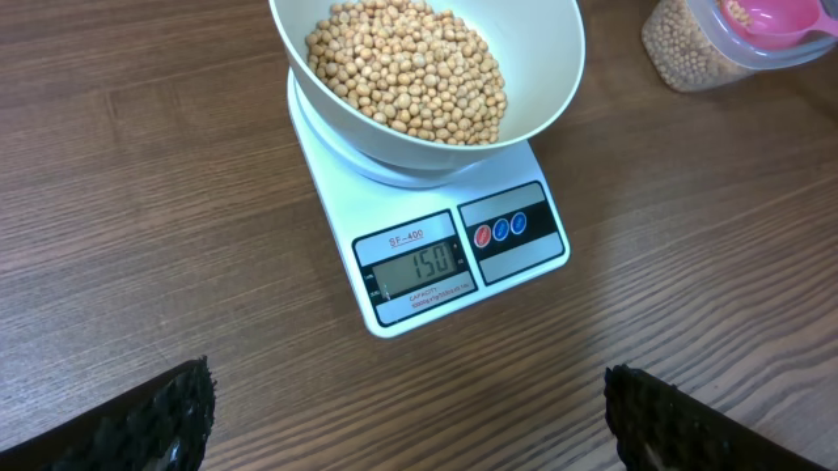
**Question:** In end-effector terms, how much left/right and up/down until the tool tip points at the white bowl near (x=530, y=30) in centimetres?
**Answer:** Right: 6.9 centimetres / up: 7.2 centimetres

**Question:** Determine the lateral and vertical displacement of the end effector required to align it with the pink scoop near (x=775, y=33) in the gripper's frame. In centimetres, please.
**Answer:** Right: 28.6 centimetres / up: 7.0 centimetres

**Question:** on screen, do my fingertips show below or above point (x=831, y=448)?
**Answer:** Above

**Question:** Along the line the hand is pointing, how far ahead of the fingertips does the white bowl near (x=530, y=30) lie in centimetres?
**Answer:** Approximately 22.2 centimetres

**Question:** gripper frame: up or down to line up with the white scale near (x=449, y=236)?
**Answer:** Down

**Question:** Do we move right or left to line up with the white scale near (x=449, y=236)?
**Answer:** Right

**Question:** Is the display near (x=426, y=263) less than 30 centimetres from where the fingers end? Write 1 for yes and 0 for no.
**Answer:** 1

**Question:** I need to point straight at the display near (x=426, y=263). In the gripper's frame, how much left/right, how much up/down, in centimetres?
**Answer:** Right: 0.4 centimetres / down: 5.9 centimetres

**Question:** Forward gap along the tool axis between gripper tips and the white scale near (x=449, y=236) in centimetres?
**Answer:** Approximately 17.3 centimetres

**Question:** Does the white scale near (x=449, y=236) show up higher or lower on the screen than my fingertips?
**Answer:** Higher

